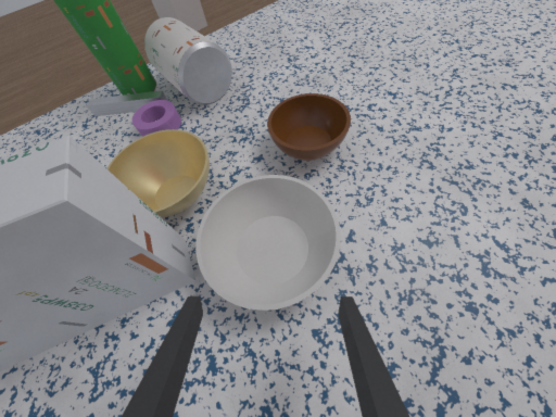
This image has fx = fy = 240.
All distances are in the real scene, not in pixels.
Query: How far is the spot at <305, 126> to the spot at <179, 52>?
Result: 17 centimetres
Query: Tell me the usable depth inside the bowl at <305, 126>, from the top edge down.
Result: 3 centimetres
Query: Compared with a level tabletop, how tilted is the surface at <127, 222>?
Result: 90°
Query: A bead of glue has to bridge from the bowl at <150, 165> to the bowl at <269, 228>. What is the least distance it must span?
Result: 2 centimetres
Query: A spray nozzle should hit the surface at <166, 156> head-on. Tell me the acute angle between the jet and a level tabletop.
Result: 34°
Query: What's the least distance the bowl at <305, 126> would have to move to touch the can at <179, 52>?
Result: 10 centimetres
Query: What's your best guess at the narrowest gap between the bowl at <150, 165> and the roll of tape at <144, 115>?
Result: 5 centimetres
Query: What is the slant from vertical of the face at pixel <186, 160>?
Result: 37°
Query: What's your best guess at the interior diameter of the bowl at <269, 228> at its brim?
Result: 11 centimetres
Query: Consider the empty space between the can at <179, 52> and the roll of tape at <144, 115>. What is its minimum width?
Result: 2 centimetres
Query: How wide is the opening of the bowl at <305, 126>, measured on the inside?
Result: 8 centimetres
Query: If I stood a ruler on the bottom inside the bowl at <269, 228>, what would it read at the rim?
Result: 3 centimetres
